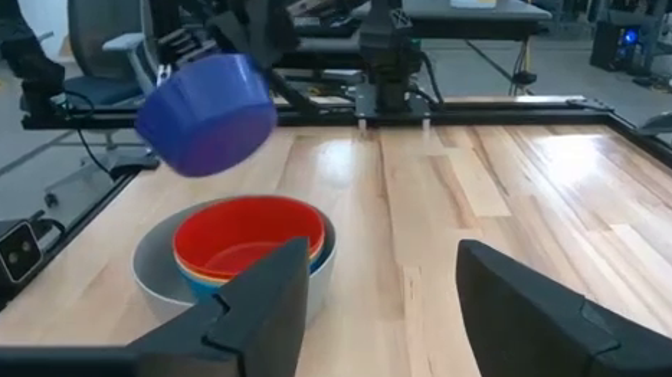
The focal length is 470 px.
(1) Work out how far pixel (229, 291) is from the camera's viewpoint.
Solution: 3.0 inches.
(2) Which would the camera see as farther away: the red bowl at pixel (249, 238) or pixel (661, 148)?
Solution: Pixel (661, 148).
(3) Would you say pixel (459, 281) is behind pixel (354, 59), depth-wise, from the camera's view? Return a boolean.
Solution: False
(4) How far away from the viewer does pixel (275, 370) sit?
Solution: 3.0 inches.
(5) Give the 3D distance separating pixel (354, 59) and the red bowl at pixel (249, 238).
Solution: 32.9 inches.
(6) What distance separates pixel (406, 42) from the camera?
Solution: 28.3 inches.
